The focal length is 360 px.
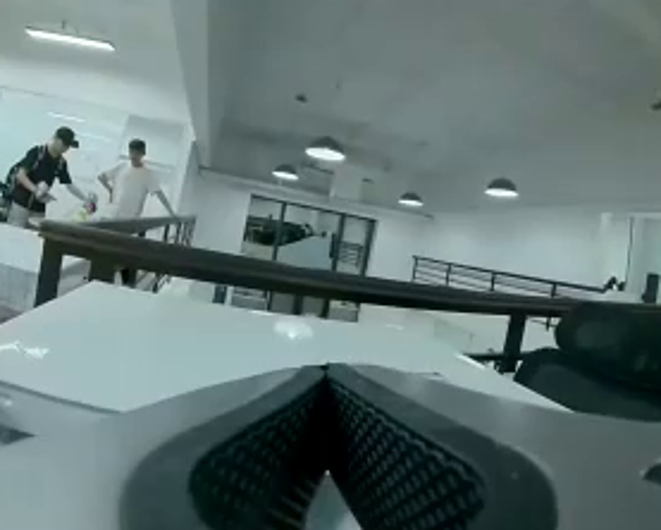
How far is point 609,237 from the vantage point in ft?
17.192

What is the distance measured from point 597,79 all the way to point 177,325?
5033mm

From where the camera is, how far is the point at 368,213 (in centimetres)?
685.2

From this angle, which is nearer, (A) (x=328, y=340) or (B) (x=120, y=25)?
(A) (x=328, y=340)

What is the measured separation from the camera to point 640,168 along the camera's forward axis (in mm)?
4496

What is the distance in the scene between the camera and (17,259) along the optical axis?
1.228m

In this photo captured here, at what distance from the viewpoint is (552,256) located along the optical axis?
5805 mm

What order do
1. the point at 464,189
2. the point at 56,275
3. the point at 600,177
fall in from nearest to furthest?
the point at 56,275
the point at 600,177
the point at 464,189

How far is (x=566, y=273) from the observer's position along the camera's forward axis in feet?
18.561

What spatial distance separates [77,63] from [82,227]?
5.039 metres

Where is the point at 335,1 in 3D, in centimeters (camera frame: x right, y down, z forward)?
(7.2, -260.3, 296.7)

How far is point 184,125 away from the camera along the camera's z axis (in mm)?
4677

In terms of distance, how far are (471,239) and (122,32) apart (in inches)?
266.85

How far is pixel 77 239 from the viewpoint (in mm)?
788

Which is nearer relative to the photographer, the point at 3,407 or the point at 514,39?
the point at 3,407

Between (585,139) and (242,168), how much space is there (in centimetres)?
588.4

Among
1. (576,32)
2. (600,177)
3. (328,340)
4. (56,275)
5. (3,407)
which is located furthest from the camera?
(600,177)

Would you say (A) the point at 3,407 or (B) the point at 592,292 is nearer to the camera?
(A) the point at 3,407

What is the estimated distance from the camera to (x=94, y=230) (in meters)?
0.821

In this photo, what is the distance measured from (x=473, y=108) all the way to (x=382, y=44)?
72.99 inches

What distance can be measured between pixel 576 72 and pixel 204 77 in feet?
13.420

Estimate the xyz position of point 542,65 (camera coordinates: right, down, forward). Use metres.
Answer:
(2.510, -2.201, 3.416)

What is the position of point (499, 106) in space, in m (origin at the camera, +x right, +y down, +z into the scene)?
(2.465, -2.190, 4.552)
